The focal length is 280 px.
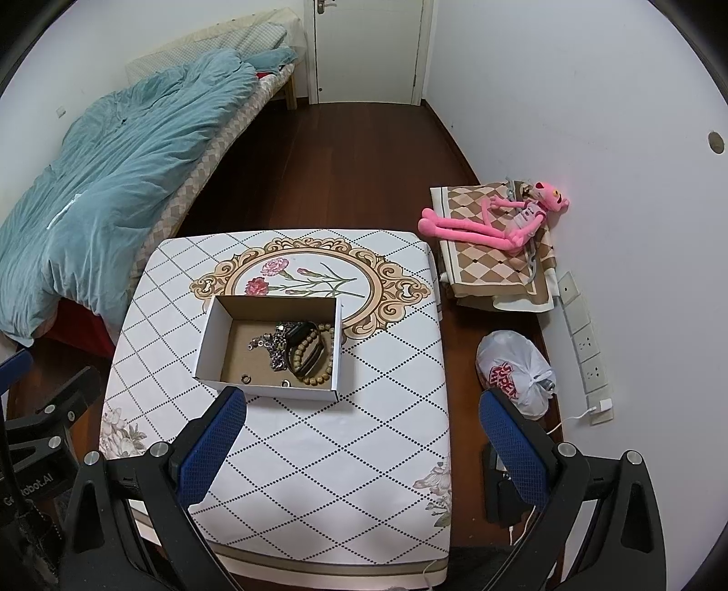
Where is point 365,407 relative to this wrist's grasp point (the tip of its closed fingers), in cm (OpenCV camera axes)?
(0.4, 9.0, 22.1)

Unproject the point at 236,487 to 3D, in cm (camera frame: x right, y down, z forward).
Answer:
(-16.4, 23.3, 28.5)

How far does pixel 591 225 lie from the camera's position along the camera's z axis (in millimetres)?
531

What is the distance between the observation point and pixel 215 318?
1.140ft

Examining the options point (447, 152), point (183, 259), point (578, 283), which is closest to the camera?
point (183, 259)

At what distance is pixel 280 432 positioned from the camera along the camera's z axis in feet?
1.08

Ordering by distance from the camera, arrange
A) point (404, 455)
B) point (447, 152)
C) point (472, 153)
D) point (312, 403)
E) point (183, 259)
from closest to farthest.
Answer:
1. point (404, 455)
2. point (312, 403)
3. point (183, 259)
4. point (472, 153)
5. point (447, 152)

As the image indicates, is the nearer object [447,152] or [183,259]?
[183,259]

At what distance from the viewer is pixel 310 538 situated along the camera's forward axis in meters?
0.26

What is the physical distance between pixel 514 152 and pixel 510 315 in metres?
0.63

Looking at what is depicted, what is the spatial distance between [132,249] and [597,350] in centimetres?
110.7

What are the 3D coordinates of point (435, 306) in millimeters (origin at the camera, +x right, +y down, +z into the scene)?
(115, -4, 431)

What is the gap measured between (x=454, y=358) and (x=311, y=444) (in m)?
0.63

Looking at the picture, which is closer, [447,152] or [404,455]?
[404,455]

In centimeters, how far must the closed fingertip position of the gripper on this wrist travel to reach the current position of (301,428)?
24.7

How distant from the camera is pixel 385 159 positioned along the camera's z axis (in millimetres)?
1402

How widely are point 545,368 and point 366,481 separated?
0.60 metres

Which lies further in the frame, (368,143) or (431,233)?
(368,143)

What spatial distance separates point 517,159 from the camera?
834mm

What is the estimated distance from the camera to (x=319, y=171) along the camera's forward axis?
132.4cm

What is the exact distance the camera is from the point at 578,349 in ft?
1.99

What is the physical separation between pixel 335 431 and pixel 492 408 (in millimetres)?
283

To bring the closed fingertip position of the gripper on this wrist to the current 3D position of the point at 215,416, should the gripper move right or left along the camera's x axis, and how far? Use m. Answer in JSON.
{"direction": "left", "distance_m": 0.050}

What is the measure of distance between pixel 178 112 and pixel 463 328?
122.3cm

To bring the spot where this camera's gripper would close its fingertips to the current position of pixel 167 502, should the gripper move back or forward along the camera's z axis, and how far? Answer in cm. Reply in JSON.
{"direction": "back", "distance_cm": 8.7}

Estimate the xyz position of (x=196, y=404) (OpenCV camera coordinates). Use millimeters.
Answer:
(-237, 137, 336)

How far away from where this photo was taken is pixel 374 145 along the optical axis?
1.48 meters
